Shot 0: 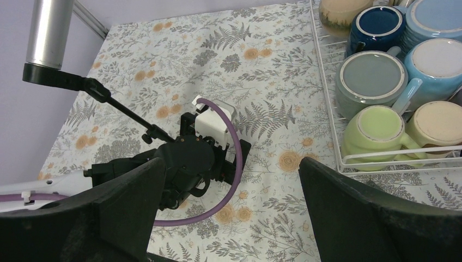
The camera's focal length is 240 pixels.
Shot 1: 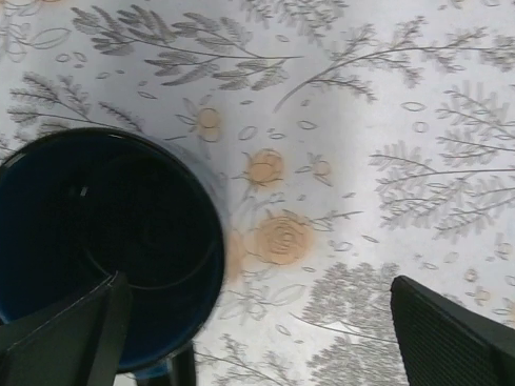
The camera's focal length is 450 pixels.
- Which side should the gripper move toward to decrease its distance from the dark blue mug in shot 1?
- left
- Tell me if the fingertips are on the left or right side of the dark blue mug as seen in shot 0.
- left
